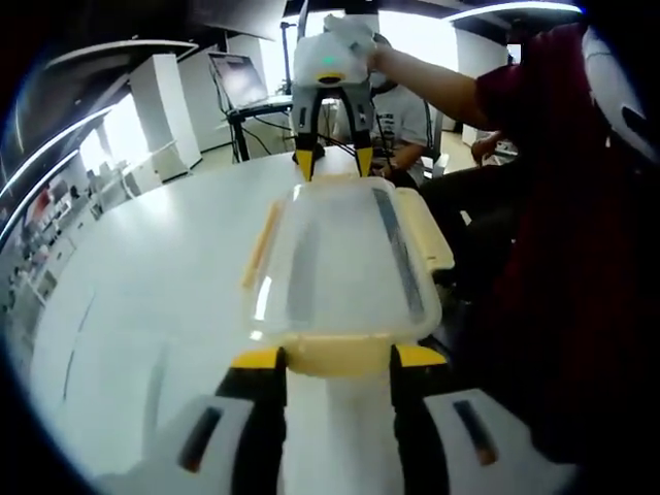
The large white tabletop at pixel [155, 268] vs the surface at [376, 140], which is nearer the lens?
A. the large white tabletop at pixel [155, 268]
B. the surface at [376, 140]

A

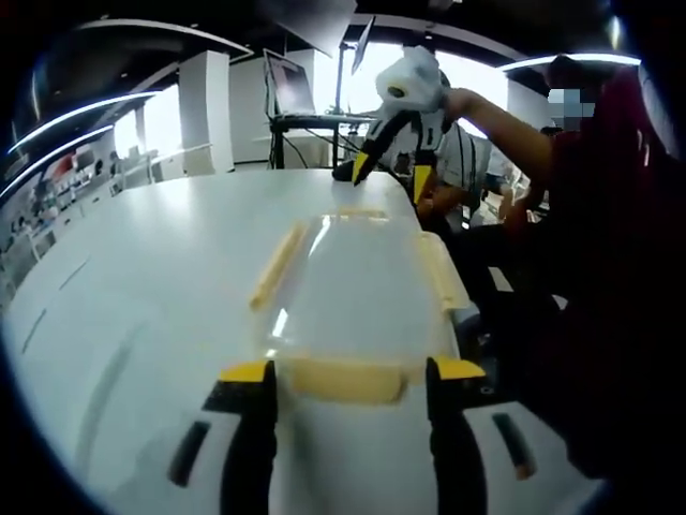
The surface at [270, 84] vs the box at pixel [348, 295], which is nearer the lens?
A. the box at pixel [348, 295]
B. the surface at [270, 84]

A

